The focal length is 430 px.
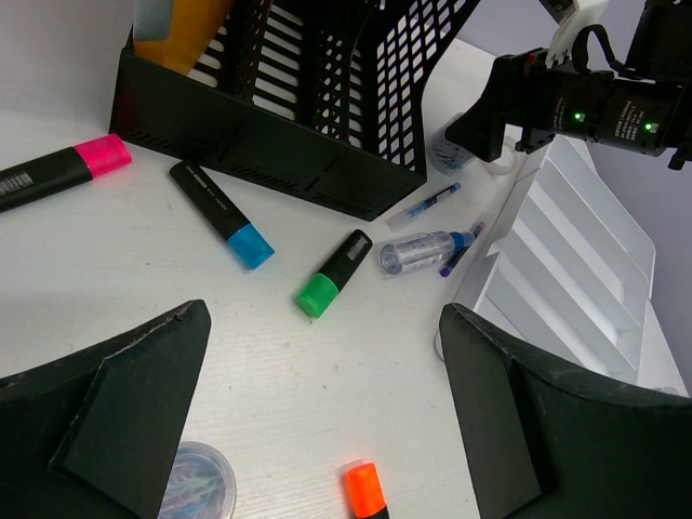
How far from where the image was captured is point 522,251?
1.718ft

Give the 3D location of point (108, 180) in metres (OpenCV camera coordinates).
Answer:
(-0.174, -0.063, 0.319)

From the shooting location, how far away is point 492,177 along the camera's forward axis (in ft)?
1.958

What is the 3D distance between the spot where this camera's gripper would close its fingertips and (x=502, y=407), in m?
0.072

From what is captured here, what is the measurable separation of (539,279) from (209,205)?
1.361ft

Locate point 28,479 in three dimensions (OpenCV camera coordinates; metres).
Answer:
(-0.049, 0.034, 0.067)

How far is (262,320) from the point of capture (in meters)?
0.344

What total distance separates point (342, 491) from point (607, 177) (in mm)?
820

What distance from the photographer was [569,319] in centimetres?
55.2

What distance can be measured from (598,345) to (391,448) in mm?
356

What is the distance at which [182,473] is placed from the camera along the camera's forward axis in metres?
0.235

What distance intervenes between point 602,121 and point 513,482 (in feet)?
1.247

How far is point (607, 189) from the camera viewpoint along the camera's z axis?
671 mm

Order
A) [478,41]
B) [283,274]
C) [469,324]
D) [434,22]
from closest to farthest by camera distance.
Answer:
1. [469,324]
2. [283,274]
3. [434,22]
4. [478,41]

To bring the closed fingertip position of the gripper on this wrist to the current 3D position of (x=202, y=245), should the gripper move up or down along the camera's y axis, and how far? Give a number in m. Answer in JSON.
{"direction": "up", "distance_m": 0.031}

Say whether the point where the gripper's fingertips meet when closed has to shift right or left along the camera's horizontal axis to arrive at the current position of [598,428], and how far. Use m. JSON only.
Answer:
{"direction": "right", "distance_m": 0.042}

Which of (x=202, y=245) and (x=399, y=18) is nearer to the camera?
(x=202, y=245)

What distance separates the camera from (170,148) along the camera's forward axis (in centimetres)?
34.2

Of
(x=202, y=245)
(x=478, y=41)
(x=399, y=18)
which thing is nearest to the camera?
(x=202, y=245)

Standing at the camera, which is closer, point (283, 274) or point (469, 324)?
point (469, 324)

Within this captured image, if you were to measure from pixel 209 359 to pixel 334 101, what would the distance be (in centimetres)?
25.9

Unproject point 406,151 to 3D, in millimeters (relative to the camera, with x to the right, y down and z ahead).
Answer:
(65, -108, 409)

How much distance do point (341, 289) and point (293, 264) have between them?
4.8 centimetres

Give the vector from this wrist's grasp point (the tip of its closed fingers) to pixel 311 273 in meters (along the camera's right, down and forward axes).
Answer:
(-0.018, -0.008, 0.235)

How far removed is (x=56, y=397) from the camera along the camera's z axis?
72 millimetres

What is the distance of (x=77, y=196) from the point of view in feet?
0.996

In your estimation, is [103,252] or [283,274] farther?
[283,274]
